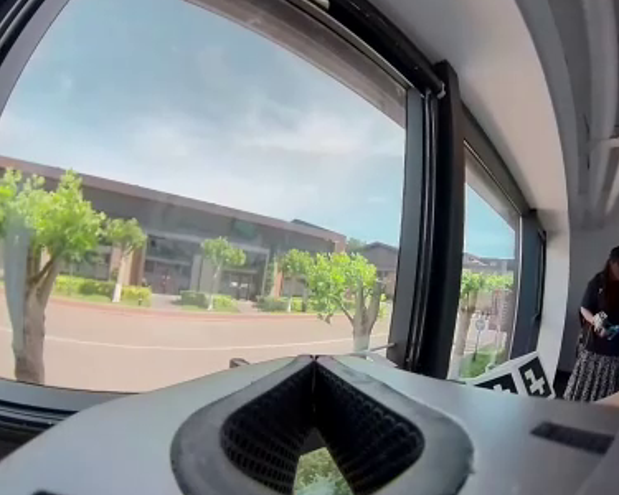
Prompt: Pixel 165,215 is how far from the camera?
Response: Close to 0.329 m.

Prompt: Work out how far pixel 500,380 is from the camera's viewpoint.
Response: 0.225 m or so.

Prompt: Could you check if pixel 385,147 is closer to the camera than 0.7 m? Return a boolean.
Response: True

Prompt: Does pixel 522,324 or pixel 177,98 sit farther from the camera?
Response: Farther: pixel 522,324

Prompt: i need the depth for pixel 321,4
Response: The depth is 0.353 m.

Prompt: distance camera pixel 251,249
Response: Approximately 0.406 m.

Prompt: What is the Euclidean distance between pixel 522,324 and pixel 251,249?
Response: Best guess: 2.295 m.

